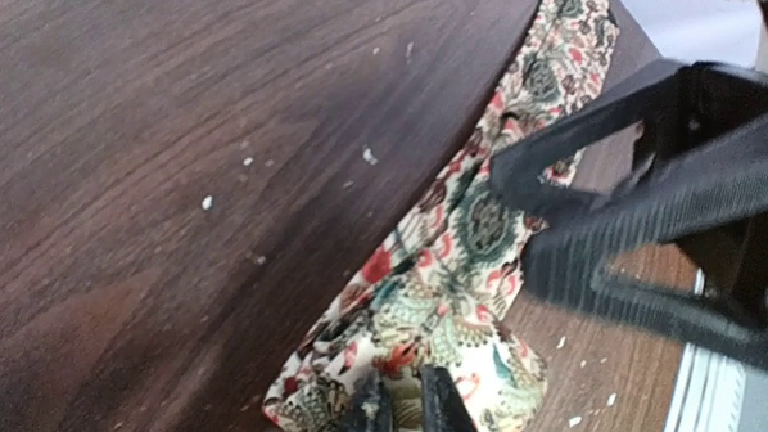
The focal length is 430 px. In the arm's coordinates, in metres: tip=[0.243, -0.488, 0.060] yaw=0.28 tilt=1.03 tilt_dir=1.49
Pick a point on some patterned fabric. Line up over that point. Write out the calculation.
Patterned fabric: at (430, 298)
Spot straight below the gripper: (407, 383)
Offset right in the picture ~ 0.001 m
Offset up in the picture ~ 0.019 m
Picture right, in the arm's axes = (cos(yaw), sin(yaw)) = (cos(0.28), sin(0.28)) = (0.961, 0.276)
Picture up, in the arm's axes = (-sin(yaw), cos(yaw)) = (-0.276, 0.961)
Move = offset right * picture right + offset up * picture up = 0.001 * (0.961, 0.276) + 0.019 * (-0.276, 0.961) = (-0.004, 0.019) m
Target = tip + move = (0.243, -0.488) + (-0.004, 0.019) = (0.239, -0.469) m
Distance to move = sqrt((-0.004)**2 + 0.019**2) = 0.019 m
Lined up before moving (within 0.02 m)? 0.019 < 0.02, so yes
